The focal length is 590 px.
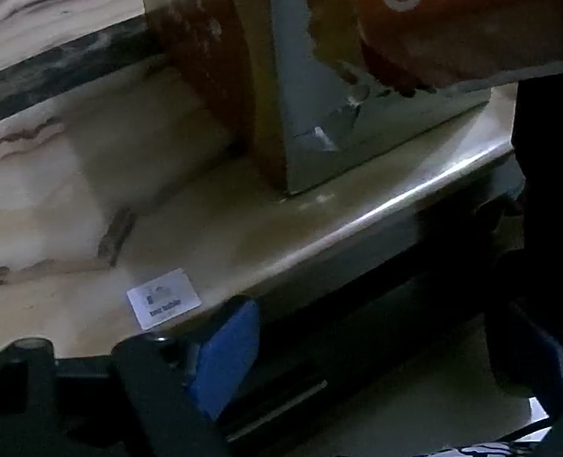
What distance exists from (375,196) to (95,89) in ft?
1.00

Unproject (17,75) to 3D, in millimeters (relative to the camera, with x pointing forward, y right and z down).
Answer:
(576, -299, -158)

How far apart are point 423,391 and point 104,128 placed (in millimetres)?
410

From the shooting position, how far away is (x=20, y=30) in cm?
64.9

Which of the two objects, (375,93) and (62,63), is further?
(62,63)

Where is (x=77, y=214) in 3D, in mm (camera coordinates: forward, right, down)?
(432, -161, -8)

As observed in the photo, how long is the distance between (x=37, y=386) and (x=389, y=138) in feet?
1.25

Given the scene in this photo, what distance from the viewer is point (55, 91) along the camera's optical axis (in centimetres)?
54.6

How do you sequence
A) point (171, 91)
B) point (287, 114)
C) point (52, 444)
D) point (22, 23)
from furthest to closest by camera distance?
point (22, 23), point (171, 91), point (287, 114), point (52, 444)

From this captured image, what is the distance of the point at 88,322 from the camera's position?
1.206 feet

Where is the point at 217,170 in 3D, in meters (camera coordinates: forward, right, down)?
(0.449, -0.051, -0.044)

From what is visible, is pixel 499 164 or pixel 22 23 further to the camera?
pixel 22 23

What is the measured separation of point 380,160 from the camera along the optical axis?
0.44 m

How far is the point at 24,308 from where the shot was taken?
14.87 inches

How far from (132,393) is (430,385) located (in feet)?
1.78

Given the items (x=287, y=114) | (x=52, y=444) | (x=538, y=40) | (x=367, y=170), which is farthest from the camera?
(x=367, y=170)

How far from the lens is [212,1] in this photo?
1.230 ft

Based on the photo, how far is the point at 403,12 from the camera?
136 mm

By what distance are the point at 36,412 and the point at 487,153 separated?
418 millimetres

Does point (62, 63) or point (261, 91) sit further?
point (62, 63)

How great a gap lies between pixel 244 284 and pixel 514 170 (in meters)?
0.25

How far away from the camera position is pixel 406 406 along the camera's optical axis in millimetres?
573

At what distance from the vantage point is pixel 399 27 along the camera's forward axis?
13.9 cm
